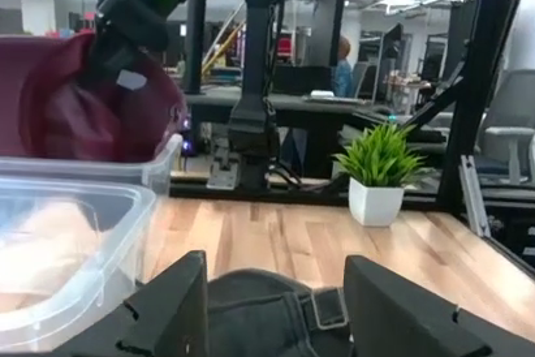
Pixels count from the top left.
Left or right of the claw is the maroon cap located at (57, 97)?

left

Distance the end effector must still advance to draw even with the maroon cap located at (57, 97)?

37.3 cm

